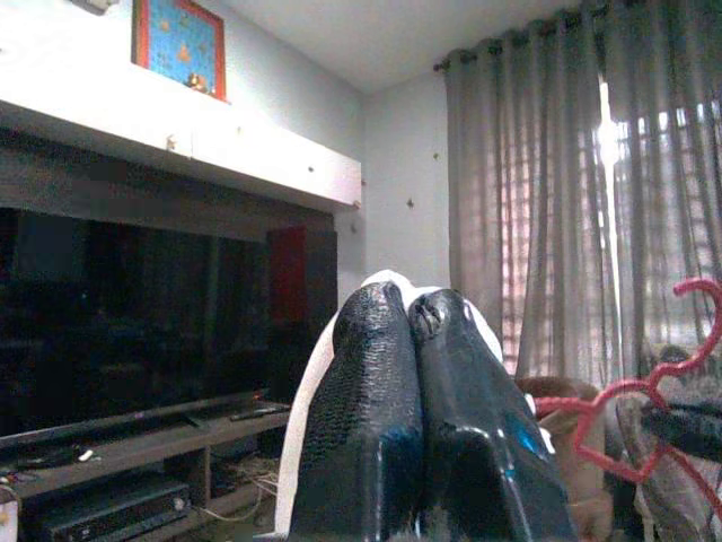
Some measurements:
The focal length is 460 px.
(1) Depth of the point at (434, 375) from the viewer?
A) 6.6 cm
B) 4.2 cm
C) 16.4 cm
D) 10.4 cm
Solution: A
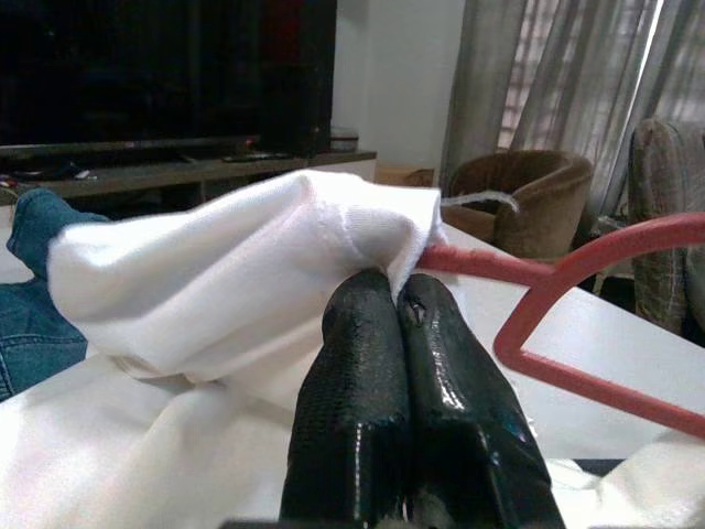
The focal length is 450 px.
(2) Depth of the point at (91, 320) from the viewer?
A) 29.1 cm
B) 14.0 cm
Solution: B
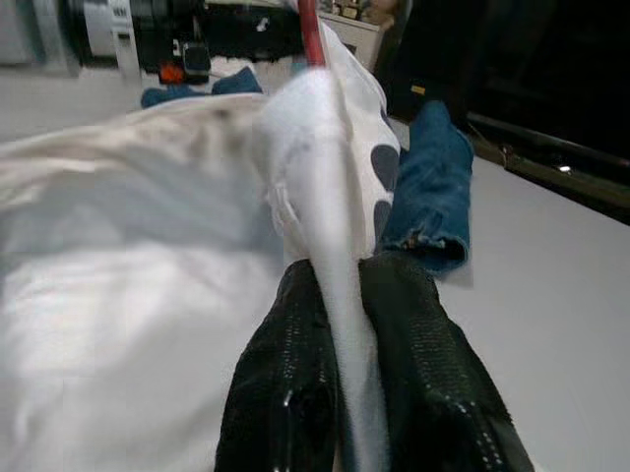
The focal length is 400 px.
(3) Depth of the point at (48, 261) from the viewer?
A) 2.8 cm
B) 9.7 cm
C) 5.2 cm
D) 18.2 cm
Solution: D
